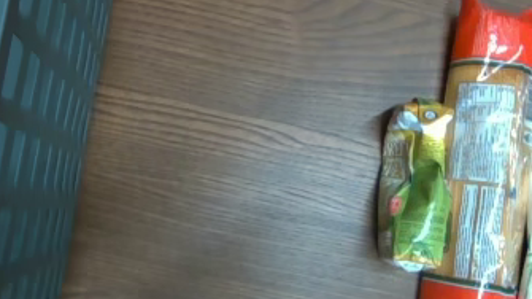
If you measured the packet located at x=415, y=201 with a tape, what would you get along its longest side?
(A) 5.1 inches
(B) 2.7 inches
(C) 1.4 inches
(A) 5.1 inches
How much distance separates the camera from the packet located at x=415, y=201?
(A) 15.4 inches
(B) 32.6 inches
(A) 15.4 inches
